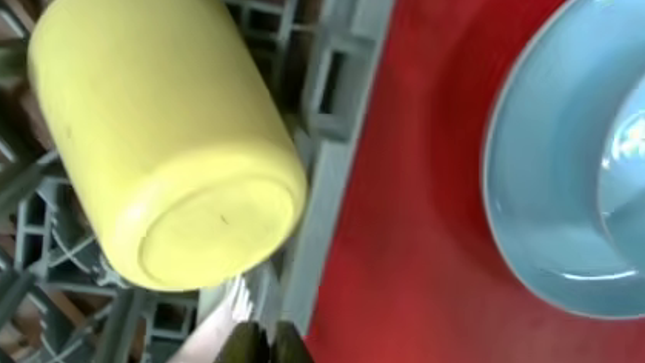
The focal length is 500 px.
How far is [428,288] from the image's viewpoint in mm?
277

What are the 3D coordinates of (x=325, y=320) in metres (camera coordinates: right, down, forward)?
(0.001, 0.075, 0.271)

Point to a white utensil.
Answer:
(196, 353)

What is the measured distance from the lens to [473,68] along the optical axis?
24.5cm

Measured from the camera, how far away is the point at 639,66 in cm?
23.3

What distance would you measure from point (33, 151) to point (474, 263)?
22.8 cm

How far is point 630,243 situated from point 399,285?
4.55 inches

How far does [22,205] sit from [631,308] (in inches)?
12.04

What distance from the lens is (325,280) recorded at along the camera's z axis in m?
0.263

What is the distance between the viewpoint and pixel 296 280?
5.92 inches

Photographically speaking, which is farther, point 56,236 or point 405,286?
point 405,286

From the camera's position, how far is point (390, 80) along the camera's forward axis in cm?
23.8

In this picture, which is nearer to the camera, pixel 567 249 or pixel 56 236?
pixel 56 236

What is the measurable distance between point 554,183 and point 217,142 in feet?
0.654

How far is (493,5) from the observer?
0.779 ft

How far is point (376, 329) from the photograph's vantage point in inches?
10.97

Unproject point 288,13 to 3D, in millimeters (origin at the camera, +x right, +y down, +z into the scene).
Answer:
(-15, -71, 208)

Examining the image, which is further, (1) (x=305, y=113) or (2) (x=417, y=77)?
(2) (x=417, y=77)

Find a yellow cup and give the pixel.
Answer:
[168, 123]
